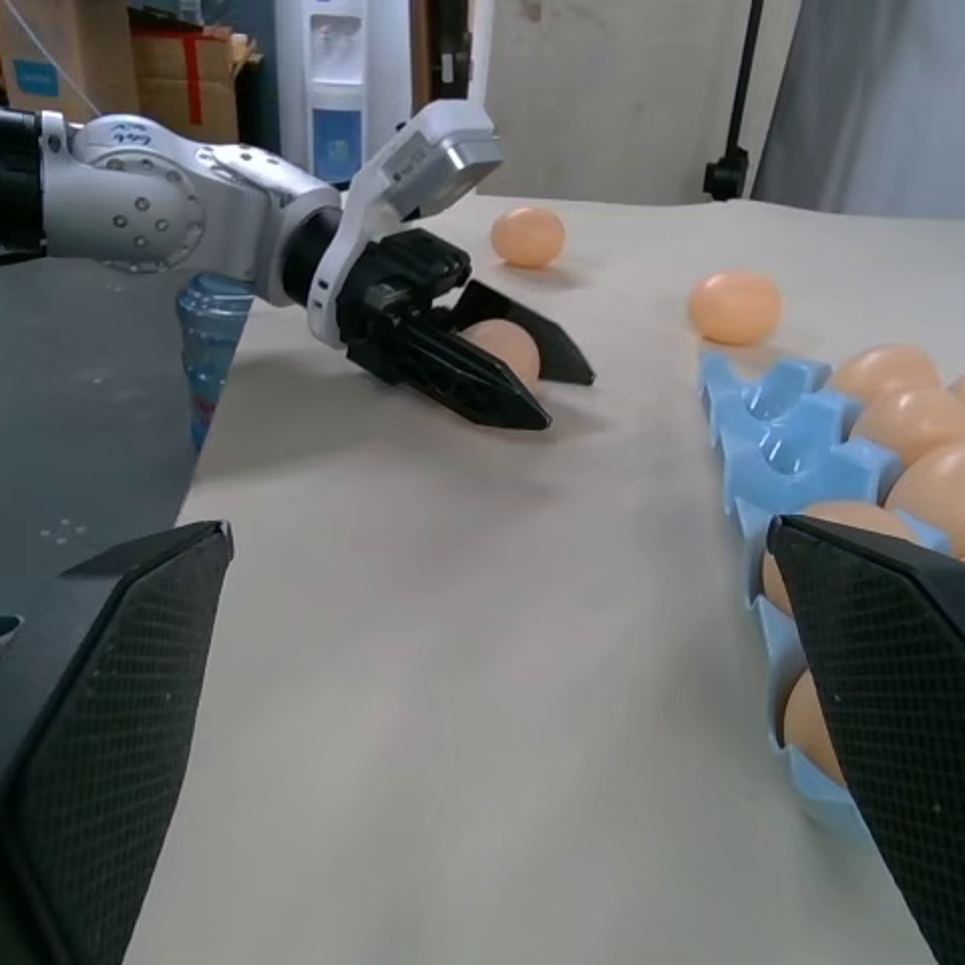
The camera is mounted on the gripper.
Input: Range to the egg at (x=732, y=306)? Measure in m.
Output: It's 0.441 meters away.
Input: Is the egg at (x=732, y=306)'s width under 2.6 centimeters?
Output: no
